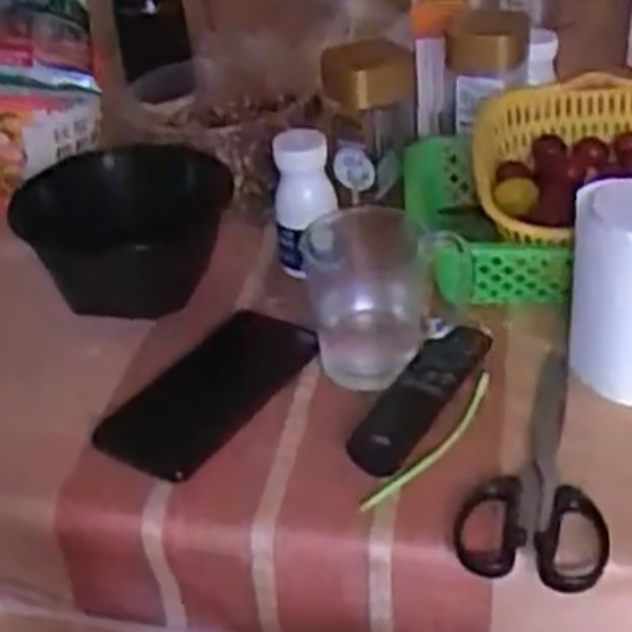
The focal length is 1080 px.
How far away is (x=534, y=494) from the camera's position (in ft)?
2.00

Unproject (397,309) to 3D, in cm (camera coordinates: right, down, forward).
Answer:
(5.5, -0.4, 72.7)

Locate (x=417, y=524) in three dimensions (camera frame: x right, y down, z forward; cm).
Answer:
(5.8, 11.8, 62.0)

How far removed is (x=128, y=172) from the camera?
0.86 meters

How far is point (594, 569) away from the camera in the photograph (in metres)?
0.58

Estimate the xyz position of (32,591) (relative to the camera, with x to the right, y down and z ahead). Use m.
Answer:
(-0.181, 0.175, 0.694)

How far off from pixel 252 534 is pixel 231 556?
2.1 cm

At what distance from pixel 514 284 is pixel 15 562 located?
1.247 feet

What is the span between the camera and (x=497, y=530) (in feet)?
1.97

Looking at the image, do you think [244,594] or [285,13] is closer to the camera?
[244,594]

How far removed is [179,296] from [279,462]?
22.3 cm

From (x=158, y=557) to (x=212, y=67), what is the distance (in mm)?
548

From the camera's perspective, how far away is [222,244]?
0.88 meters

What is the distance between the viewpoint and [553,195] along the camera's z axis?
763mm

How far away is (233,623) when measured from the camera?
66.8 centimetres

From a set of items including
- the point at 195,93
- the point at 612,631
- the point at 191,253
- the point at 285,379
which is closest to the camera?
the point at 612,631

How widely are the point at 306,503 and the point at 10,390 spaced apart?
0.25 metres

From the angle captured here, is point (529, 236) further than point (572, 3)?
No

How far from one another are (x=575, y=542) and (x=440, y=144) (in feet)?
1.25

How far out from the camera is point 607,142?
2.838 ft

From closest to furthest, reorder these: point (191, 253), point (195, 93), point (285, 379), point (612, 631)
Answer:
point (612, 631) → point (285, 379) → point (191, 253) → point (195, 93)

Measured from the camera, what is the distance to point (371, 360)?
72.0cm

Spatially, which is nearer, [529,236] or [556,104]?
[529,236]
